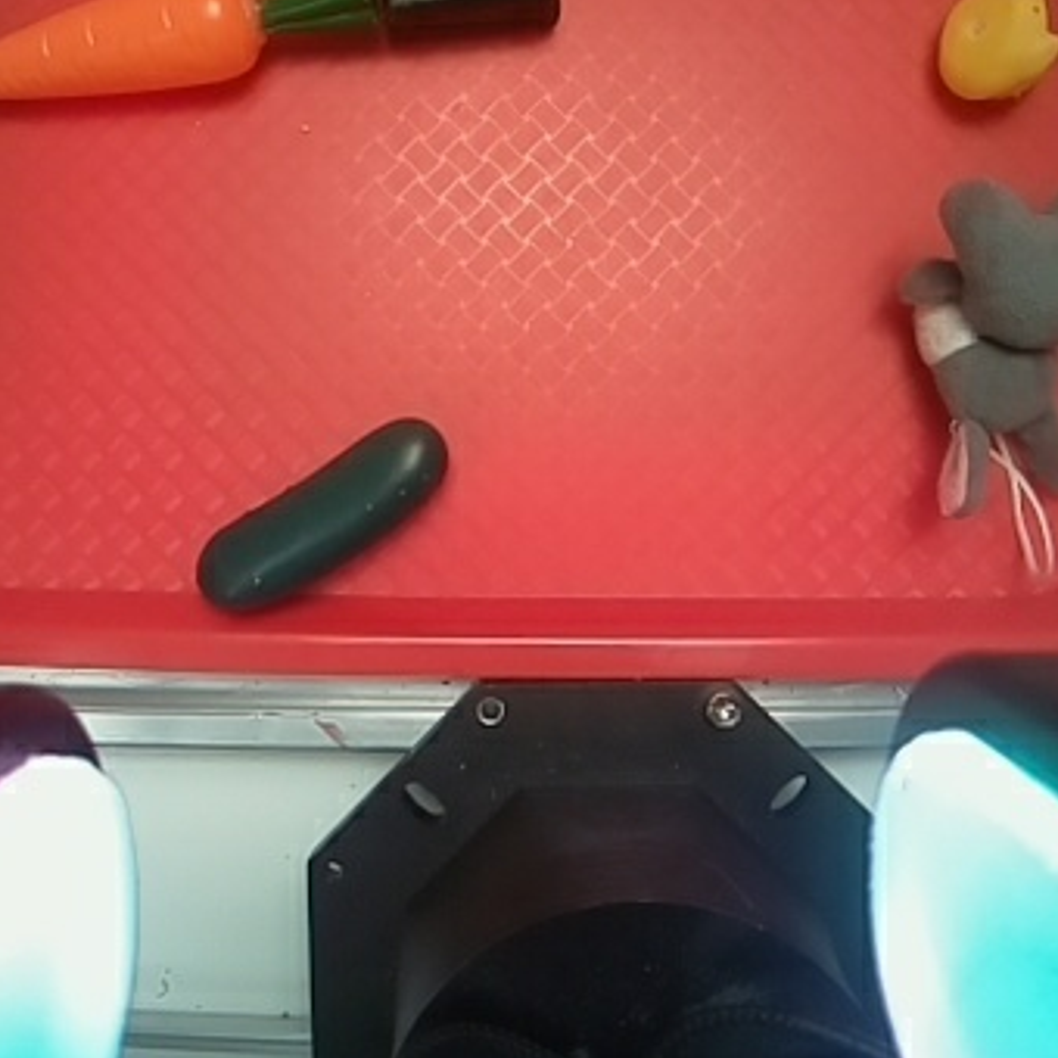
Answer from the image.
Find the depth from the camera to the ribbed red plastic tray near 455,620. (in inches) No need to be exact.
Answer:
11 inches
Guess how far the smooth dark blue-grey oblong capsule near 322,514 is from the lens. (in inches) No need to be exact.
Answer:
11 inches
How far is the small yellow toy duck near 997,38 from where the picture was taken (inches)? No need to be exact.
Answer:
11 inches
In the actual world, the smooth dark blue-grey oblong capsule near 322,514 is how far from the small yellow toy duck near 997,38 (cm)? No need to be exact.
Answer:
23 centimeters
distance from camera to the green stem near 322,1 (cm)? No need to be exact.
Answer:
29 centimeters
